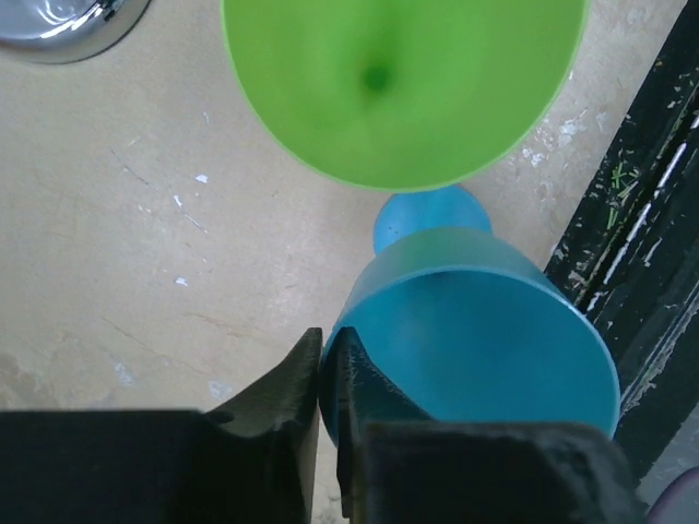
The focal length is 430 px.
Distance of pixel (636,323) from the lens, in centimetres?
29.4 centimetres.
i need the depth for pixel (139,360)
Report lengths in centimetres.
30.2 centimetres.
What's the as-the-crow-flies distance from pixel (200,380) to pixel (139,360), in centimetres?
4.5 centimetres.
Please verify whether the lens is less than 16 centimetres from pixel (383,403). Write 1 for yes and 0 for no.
1
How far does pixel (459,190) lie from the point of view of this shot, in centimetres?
26.2 centimetres.
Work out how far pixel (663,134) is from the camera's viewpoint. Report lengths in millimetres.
265 millimetres.
